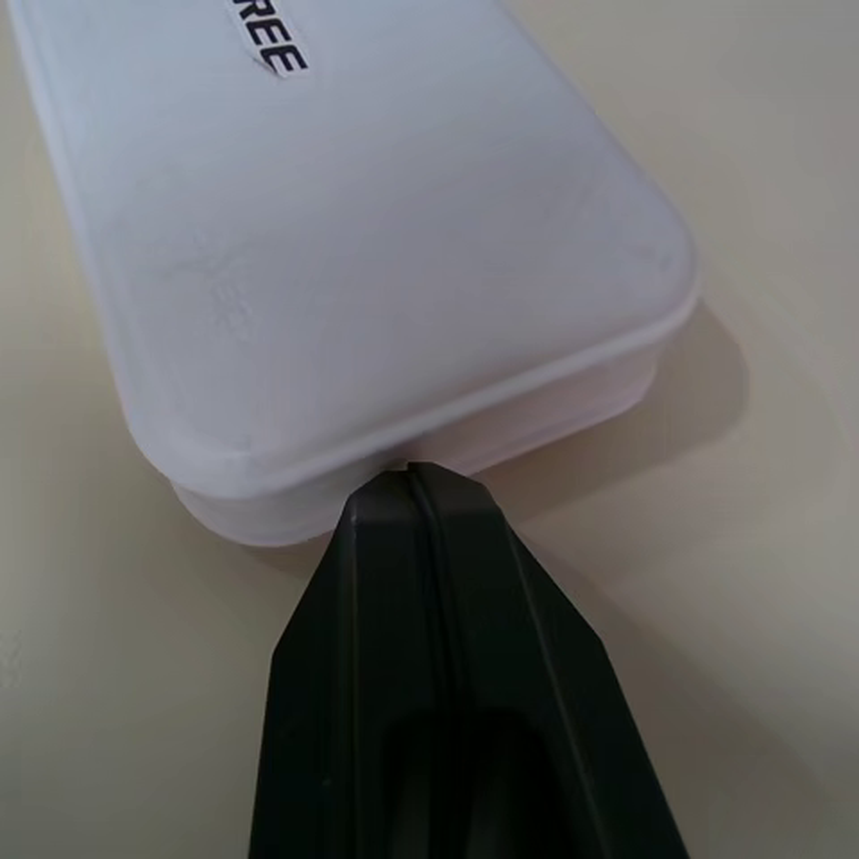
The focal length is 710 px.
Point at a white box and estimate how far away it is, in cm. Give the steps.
Position in the image: (374, 249)
Opposite edges: (91, 289), (612, 138)
Apparent size = √((612 - 91)² + (289 - 138)²) = 542 px
True size ≈ 7.8 cm
Distance = focal length · true size / apparent size = 710 · 7.8 / 542 = 10.2 cm
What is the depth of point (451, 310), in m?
0.089
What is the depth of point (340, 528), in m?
0.072
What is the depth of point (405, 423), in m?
0.084
